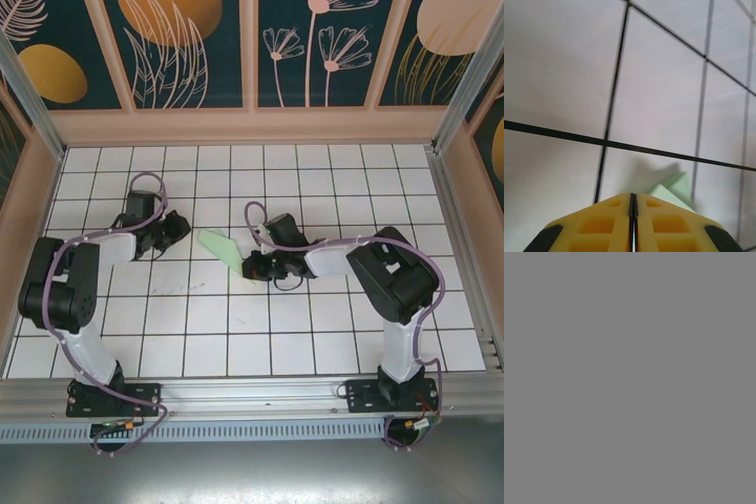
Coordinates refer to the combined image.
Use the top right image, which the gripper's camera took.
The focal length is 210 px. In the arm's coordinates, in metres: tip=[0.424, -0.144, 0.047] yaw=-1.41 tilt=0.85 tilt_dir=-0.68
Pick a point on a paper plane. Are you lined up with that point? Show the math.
Paper plane: pixel (674, 189)
Spot straight below the gripper: (591, 187)
Offset right in the image ≈ 0.077 m
Offset up in the image ≈ -0.012 m
Image right, in the arm's axes = (cos(yaw), sin(yaw)) = (cos(-1.41), sin(-1.41)) = (0.160, -0.987)
Image up, in the arm's axes = (-sin(yaw), cos(yaw)) = (0.987, 0.160)
Move = offset right × image right + offset up × image up = 0.077 × (0.160, -0.987) + (-0.012) × (0.987, 0.160) = (0.000, -0.078) m
Target = tip + move = (0.424, -0.144) + (0.000, -0.078) = (0.424, -0.222) m
Length of the move = √(0.000² + (-0.078)²) = 0.078 m
Lined up (within 0.02 m)? 0.078 ≥ 0.02, so no
